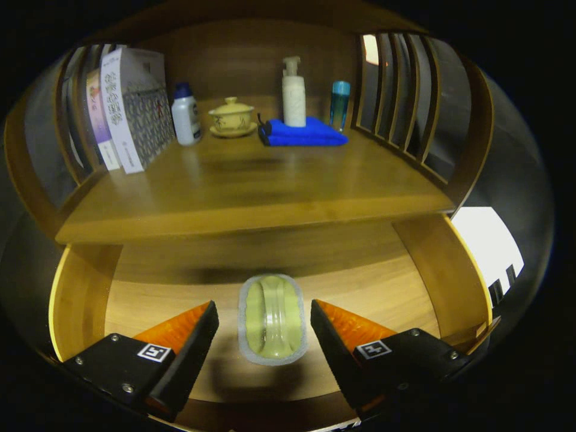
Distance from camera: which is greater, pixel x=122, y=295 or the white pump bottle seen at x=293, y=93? the white pump bottle seen at x=293, y=93
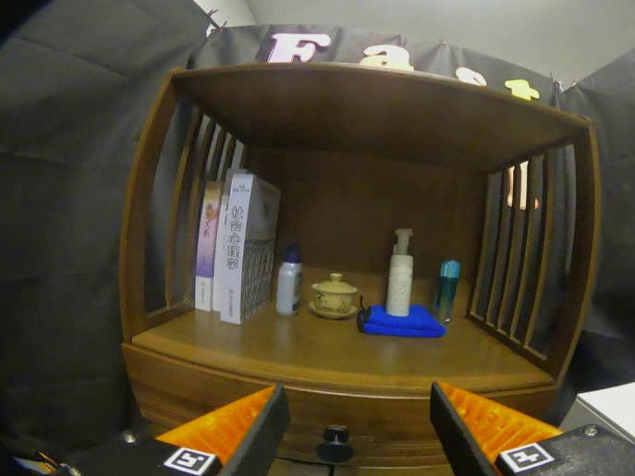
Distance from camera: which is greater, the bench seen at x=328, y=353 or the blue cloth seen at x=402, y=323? the blue cloth
